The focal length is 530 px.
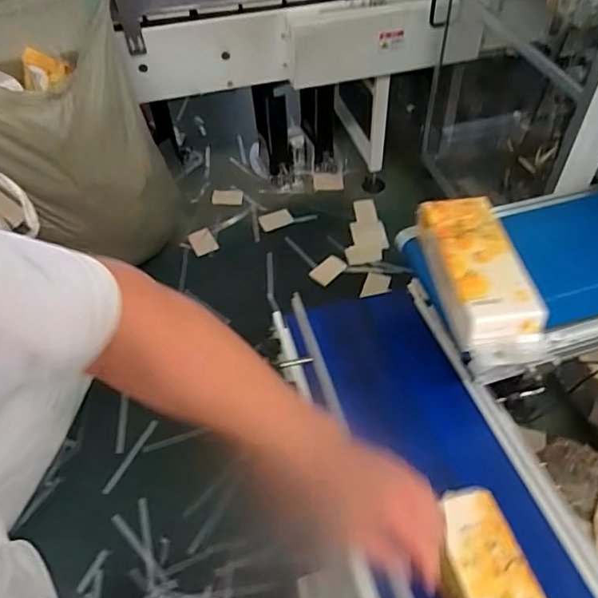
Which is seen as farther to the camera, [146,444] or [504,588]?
[146,444]

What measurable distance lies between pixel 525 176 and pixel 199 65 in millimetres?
1201

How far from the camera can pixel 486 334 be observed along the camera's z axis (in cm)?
88.7

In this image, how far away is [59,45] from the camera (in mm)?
1457

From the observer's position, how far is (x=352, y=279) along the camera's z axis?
6.445 ft

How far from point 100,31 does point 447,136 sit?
128.8 cm

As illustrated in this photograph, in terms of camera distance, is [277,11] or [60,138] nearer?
[60,138]

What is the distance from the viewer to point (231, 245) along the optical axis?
2065 millimetres

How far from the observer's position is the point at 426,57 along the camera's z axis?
1.718m

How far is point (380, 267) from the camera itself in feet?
6.460

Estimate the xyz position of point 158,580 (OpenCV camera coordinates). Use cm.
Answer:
(-34.5, 69.2, 138.2)

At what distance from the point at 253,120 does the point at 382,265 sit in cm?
95.1

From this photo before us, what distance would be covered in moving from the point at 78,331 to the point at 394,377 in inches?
30.86

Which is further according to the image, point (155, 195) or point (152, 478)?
point (155, 195)

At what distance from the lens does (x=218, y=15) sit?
1.560 meters

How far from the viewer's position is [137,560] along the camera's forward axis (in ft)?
4.644

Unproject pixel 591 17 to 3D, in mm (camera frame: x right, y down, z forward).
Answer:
(755, -727, 1279)

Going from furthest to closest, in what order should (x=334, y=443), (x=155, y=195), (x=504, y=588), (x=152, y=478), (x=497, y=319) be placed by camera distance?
1. (x=155, y=195)
2. (x=152, y=478)
3. (x=497, y=319)
4. (x=504, y=588)
5. (x=334, y=443)

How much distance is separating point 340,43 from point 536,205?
2.863 feet

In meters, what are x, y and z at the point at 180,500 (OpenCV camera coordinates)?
(-0.319, 0.541, 1.494)

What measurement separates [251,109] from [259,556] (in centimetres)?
178.3

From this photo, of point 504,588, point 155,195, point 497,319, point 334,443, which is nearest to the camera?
point 334,443

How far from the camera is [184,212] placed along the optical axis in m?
2.099
